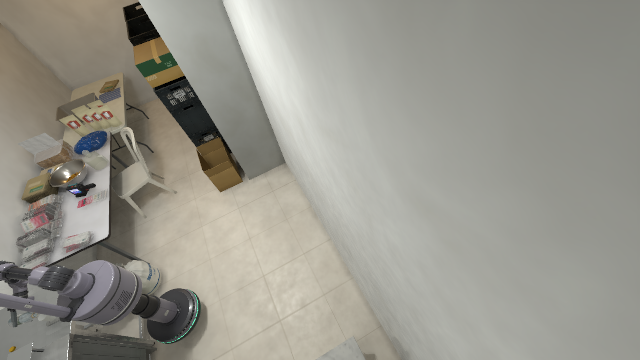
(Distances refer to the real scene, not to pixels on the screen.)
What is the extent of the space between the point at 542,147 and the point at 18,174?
393.7 centimetres

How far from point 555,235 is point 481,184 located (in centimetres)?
10.6

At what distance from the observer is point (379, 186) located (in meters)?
0.782

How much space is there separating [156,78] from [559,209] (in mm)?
3286

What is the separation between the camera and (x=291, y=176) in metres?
3.294

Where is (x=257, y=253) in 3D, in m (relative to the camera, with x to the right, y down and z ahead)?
(-0.654, 0.769, 2.754)

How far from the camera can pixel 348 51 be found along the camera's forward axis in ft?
1.894

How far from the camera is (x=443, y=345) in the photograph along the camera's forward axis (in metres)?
0.927

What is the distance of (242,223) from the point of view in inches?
117.95

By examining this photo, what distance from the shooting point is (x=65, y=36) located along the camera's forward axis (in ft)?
12.234

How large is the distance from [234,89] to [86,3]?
3.093 m

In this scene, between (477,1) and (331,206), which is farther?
(331,206)

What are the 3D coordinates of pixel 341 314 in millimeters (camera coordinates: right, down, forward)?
(188, 1176, 2301)

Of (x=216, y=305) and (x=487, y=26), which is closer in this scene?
(x=487, y=26)

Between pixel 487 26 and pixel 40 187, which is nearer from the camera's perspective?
pixel 487 26

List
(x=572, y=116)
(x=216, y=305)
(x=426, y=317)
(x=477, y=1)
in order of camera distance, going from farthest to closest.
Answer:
(x=216, y=305)
(x=426, y=317)
(x=477, y=1)
(x=572, y=116)

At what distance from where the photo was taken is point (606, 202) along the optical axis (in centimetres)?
25.4

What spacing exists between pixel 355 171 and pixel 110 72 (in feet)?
16.817

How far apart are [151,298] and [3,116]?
104.18 inches

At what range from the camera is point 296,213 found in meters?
2.969

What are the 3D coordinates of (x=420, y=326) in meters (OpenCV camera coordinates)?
(0.417, 0.608, 1.092)

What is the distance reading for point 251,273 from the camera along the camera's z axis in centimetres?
263.7

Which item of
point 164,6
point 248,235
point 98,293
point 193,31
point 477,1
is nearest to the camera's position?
point 477,1
